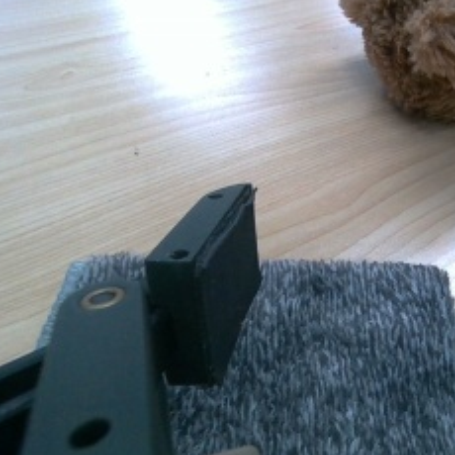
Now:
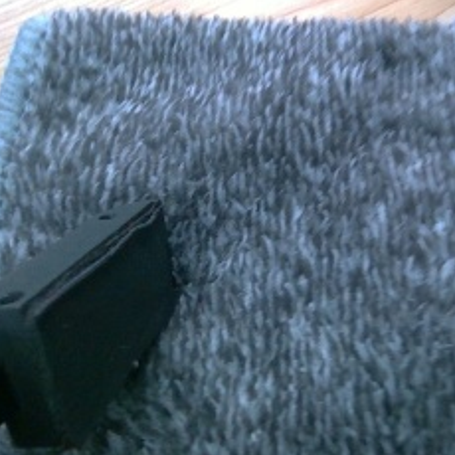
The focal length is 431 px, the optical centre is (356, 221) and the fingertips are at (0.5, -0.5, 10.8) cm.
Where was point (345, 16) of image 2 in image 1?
[287, 259]
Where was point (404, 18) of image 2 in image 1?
[328, 261]
